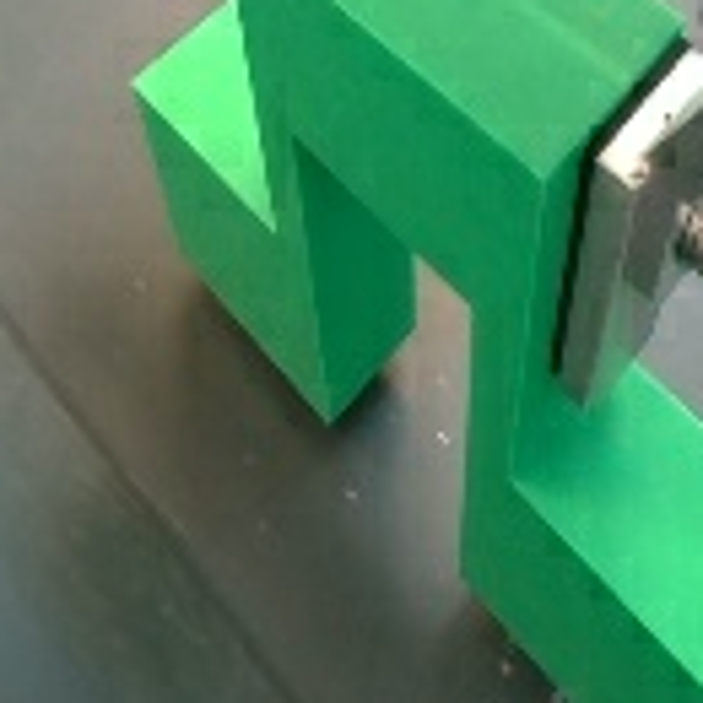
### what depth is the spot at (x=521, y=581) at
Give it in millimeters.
161 millimeters from the camera.

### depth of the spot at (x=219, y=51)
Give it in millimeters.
Looks like 202 millimeters.

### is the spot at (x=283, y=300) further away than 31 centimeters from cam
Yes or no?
No.

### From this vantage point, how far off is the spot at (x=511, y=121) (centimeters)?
Approximately 10.7 centimeters.

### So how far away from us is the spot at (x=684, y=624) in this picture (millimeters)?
About 132 millimeters.

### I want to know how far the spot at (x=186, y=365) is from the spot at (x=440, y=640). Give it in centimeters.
Around 8.6 centimeters.

